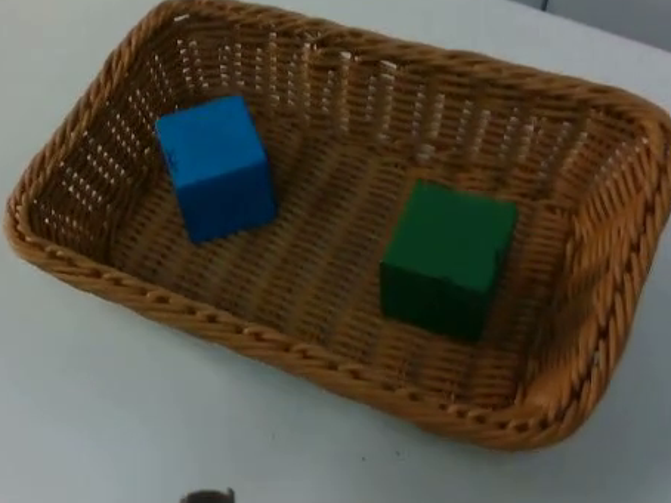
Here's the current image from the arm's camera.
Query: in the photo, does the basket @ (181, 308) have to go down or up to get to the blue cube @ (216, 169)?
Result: up
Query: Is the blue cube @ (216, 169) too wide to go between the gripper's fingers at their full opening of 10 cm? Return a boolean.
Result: false
